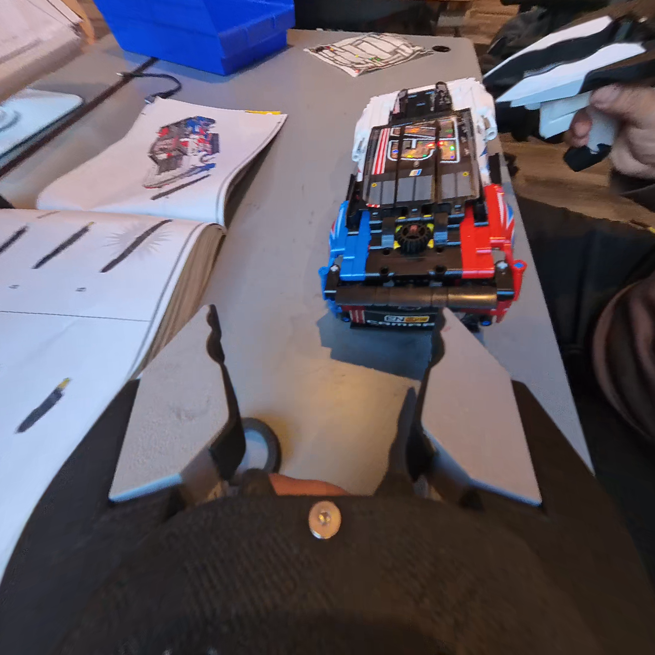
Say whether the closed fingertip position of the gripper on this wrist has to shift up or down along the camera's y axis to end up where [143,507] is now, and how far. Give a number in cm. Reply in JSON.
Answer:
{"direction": "down", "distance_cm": 5.1}

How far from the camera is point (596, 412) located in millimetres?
296

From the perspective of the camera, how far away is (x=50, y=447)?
15.1 cm

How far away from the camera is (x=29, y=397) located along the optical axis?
0.542 ft

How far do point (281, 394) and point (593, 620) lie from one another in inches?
6.46

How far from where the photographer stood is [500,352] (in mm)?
205

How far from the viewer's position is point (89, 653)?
3.7cm

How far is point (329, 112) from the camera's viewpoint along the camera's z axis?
0.404m

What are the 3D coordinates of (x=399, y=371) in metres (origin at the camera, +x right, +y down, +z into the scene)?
(0.052, 0.032, 0.198)

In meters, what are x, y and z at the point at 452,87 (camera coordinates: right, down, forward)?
(0.121, -0.233, 0.268)

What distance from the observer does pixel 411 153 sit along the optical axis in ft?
0.648

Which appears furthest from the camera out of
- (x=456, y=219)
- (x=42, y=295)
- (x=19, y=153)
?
(x=19, y=153)

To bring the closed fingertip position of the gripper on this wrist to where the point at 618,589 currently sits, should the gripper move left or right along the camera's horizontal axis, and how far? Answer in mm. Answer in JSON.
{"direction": "right", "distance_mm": 48}

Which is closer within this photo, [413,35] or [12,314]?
[12,314]

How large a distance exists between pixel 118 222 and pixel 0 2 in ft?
1.118

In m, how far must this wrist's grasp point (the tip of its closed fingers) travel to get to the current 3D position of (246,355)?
0.087

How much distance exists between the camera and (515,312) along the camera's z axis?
8.75 inches

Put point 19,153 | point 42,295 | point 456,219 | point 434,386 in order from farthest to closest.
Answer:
point 19,153
point 42,295
point 456,219
point 434,386

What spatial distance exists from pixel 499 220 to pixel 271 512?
0.196 meters

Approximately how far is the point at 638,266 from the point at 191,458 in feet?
1.643

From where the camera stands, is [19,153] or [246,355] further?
[19,153]

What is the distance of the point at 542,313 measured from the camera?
0.222m

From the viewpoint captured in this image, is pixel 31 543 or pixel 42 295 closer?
pixel 31 543

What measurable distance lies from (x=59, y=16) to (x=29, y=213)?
0.330 metres

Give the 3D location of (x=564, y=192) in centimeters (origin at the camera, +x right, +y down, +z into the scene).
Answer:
(120.7, -68.6, 140.1)

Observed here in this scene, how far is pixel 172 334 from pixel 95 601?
180mm

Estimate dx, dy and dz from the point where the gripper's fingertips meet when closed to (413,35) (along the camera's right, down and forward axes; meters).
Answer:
(0.181, -0.596, 0.423)
